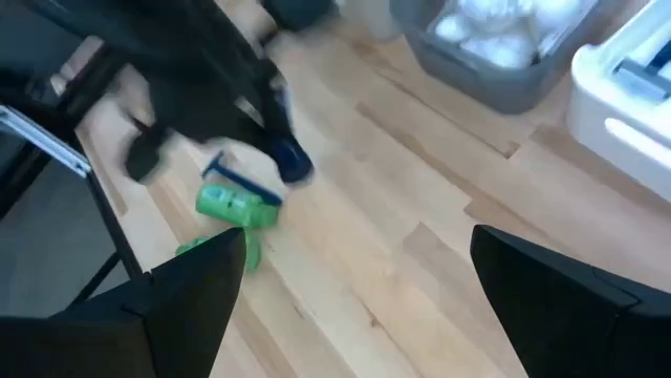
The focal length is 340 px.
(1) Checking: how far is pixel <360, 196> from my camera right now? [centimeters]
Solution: I'd estimate 33.4 centimeters.
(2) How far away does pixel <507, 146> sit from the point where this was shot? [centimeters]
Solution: Somewhere near 29.1 centimeters.
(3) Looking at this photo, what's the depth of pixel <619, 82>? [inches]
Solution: Depth: 10.2 inches.
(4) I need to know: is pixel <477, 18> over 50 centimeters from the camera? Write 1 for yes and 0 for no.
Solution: 0
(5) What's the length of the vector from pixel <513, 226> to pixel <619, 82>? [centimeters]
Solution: About 13.5 centimeters, straight-line.
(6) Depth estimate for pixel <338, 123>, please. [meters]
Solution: Around 0.368 meters.
